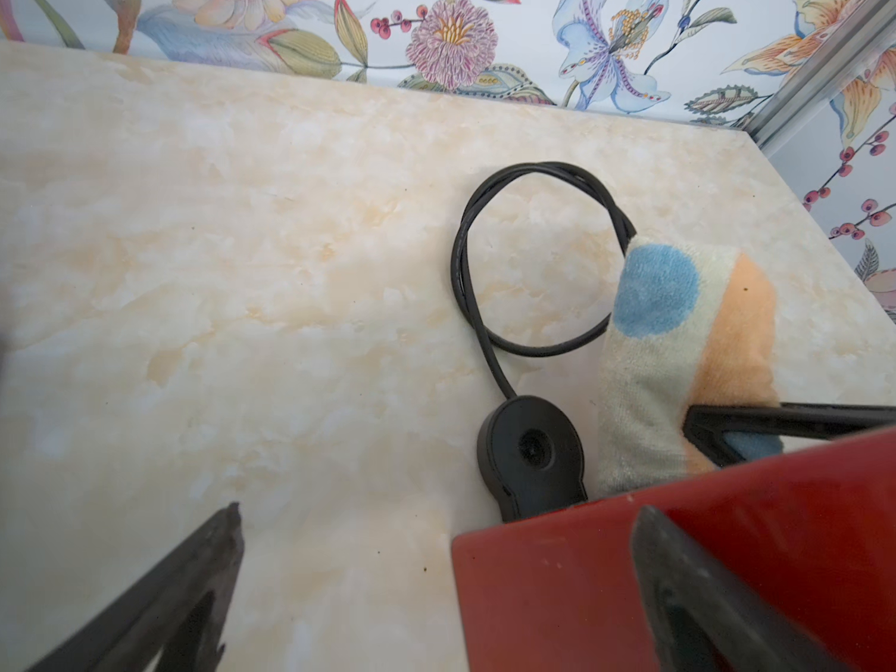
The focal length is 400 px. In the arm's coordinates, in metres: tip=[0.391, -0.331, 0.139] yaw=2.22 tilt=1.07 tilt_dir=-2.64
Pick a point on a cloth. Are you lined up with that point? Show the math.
Cloth: pixel (689, 338)
Spot straight below the gripper: (372, 561)
Offset right in the image: about 0.127 m
Offset up in the image: about 0.081 m
Image right, in the arm's axes = (cos(yaw), sin(yaw)) = (cos(2.22), sin(2.22)) = (-0.605, 0.797)
Image up, in the arm's axes = (-sin(yaw), cos(yaw)) = (-0.797, -0.605)
Move = offset right * image right + offset up * image up = 0.127 * (-0.605, 0.797) + 0.081 * (-0.797, -0.605) = (-0.141, 0.052) m
Goal = tip + move = (0.391, -0.331) + (-0.141, 0.052) = (0.250, -0.279) m
Length of the move = sqrt((-0.141)^2 + 0.052^2) = 0.150 m
Lined up (within 0.02 m)? 0.150 >= 0.02, so no
